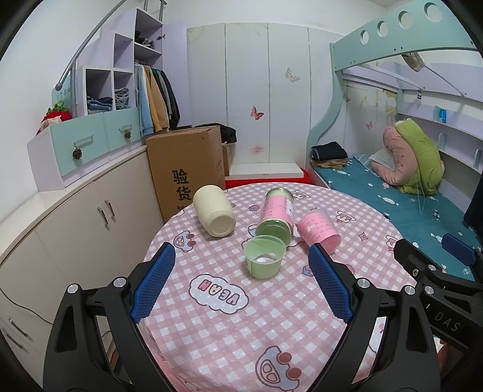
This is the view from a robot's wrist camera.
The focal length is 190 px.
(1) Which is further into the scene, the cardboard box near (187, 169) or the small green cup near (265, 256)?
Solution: Probably the cardboard box.
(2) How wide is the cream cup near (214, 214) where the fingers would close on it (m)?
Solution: About 0.071 m, judging by the image.
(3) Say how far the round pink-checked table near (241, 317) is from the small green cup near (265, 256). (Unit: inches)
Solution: Around 4.4 in, point to point.
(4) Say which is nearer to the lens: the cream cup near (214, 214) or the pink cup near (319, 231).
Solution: The pink cup is closer.
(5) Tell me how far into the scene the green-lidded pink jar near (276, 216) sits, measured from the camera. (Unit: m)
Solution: It's roughly 0.317 m from the lens.
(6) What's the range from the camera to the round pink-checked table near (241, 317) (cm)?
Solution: About 21.3 cm.
